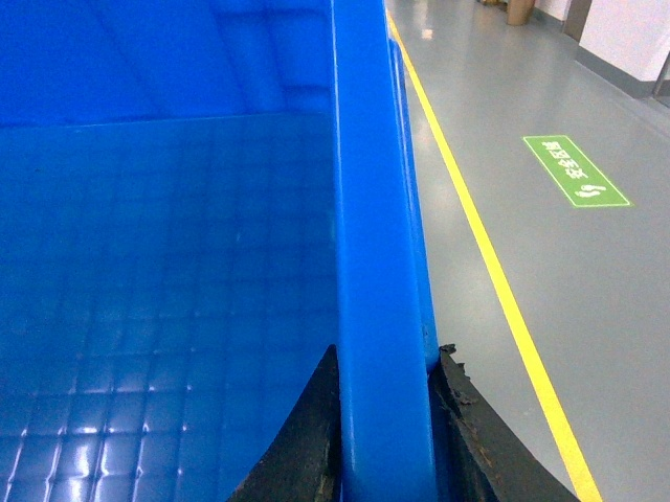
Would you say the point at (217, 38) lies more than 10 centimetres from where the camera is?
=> yep
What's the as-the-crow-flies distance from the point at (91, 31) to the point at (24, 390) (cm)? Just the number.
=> 20.3
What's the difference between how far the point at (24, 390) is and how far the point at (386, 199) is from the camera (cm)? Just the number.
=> 15.0
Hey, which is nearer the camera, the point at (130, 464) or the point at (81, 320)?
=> point at (130, 464)
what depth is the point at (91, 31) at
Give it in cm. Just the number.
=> 22.5
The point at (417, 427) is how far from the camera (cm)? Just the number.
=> 7.1
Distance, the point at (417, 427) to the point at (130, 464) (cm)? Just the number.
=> 20.6
